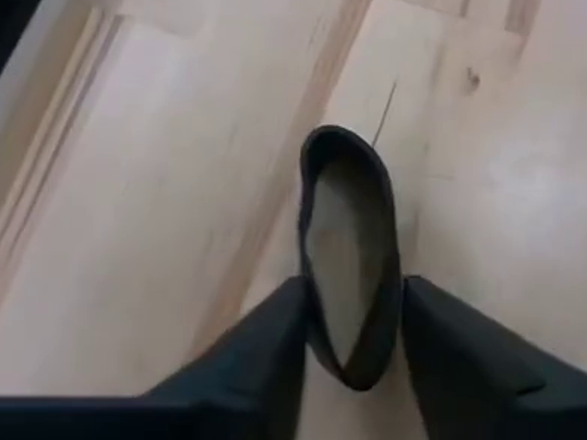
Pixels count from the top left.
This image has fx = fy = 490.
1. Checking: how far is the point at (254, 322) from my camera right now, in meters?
~0.08 meters
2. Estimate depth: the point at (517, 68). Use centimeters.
~12 centimeters
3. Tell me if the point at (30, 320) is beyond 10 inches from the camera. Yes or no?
No
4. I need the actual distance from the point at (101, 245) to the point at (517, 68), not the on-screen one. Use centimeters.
~12 centimeters
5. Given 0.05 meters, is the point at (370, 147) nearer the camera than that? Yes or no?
No
